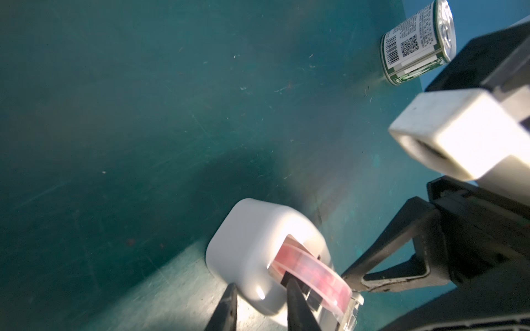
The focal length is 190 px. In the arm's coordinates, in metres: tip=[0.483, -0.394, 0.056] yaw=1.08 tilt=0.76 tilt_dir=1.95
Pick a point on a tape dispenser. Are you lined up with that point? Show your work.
Tape dispenser: at (246, 235)
Where the gripper would land if lowered vertically: (263, 274)
Error right in the picture ~ -0.004 m
Error up in the picture ~ 0.017 m
Picture right, in the arm's axes = (cos(yaw), sin(yaw)) = (cos(1.08), sin(1.08)) = (0.471, 0.882)
Picture up, in the arm's axes = (-sin(yaw), cos(yaw)) = (-0.882, 0.471)
Move = error right * picture right + error up * picture up = -0.004 * (0.471, 0.882) + 0.017 * (-0.882, 0.471) = (-0.017, 0.004) m
New position = tip + move = (0.483, -0.394) + (-0.017, 0.004) = (0.466, -0.390) m
Length of the move = sqrt((-0.017)**2 + 0.004**2) = 0.017 m
Lined up (within 0.02 m)? 0.017 < 0.02, so yes
